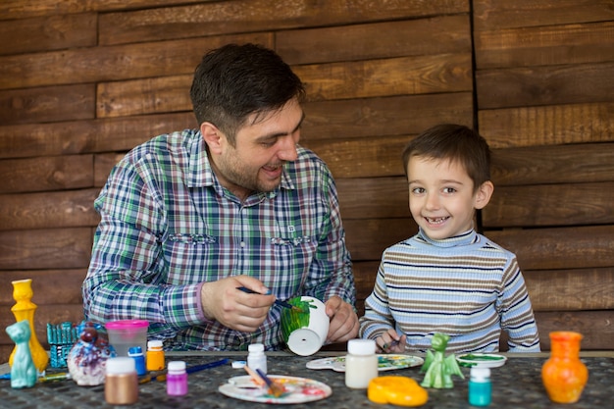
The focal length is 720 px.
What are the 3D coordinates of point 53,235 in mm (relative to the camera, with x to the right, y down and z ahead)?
(-1005, 124, 2850)

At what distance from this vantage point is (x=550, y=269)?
252 centimetres

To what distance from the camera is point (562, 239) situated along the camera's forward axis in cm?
251

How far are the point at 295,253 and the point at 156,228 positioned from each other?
1.44 ft

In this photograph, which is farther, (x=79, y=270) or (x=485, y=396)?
(x=79, y=270)

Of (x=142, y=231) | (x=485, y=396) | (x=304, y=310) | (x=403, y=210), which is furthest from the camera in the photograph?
(x=403, y=210)

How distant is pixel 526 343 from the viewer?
6.30ft

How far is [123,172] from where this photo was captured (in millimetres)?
2082

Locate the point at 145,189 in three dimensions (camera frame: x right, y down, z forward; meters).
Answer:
(-0.46, -0.04, 2.05)

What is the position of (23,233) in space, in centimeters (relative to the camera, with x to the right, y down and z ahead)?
(-114, 12, 288)

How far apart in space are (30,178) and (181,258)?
1.11 meters

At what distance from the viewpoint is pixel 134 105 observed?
284 cm

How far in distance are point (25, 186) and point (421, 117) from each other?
1591 millimetres

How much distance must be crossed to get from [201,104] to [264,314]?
797mm

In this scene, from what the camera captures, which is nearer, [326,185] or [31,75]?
[326,185]

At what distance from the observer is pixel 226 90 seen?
6.87 feet

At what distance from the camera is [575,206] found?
2.51 meters

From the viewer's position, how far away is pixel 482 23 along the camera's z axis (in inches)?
102

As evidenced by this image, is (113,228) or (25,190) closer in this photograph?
(113,228)

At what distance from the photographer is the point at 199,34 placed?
9.16ft

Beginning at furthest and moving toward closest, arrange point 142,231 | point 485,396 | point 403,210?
point 403,210
point 142,231
point 485,396

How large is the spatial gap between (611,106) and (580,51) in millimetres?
222

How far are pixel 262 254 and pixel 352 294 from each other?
0.32 m
